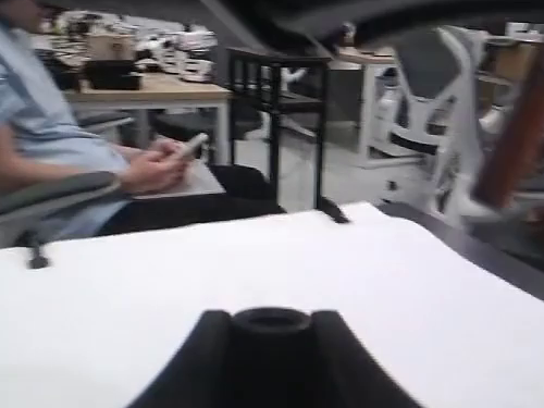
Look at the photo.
closer: the point at <417, 71> or the point at <51, 200>: point at <51, 200>
closer: the point at <400, 406> or the point at <3, 88>: point at <400, 406>
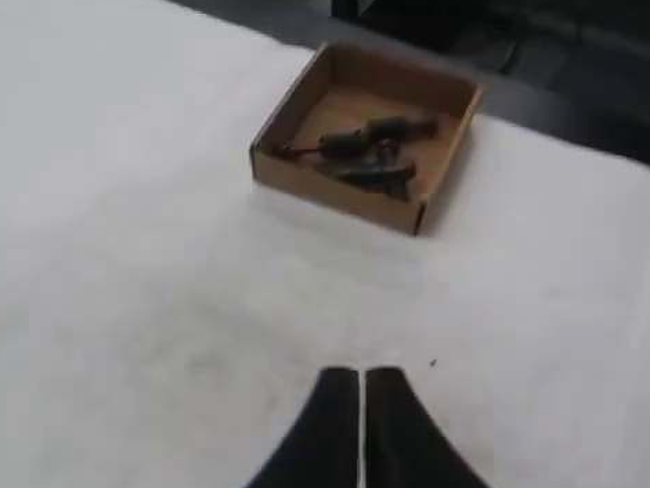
closer: the point at <602, 54> or the point at <381, 306>: point at <381, 306>
closer: the point at <190, 227> or the point at <39, 402>: point at <39, 402>
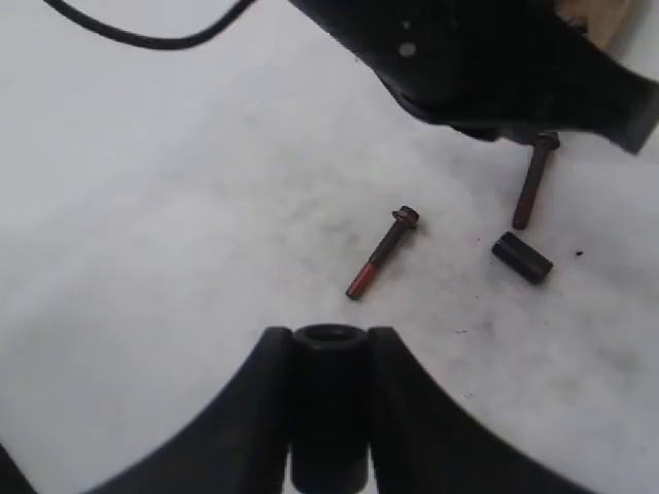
closer: the point at <143, 262> or the point at <545, 392>: point at <545, 392>
